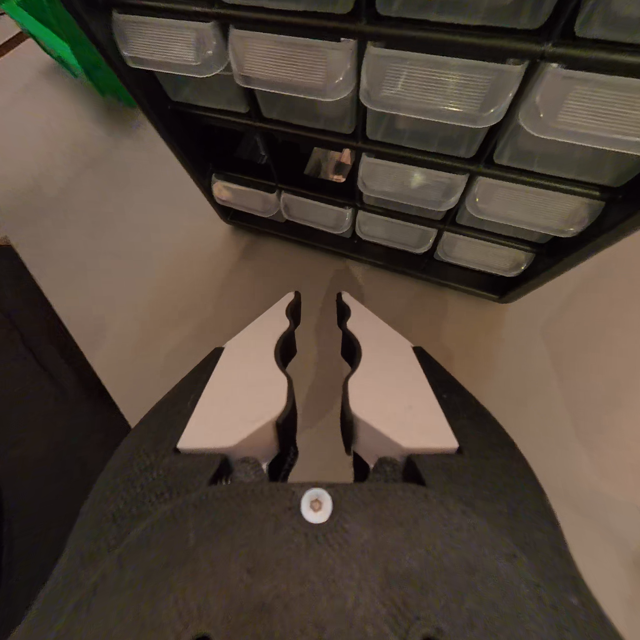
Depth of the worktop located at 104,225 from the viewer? 11 inches
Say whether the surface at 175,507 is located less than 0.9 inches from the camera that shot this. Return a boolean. False
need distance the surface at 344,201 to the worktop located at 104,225 11 inches
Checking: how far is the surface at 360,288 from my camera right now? 9 inches
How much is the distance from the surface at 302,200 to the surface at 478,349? 7 inches
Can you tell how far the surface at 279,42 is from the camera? 4 inches
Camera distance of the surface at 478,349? 8 inches
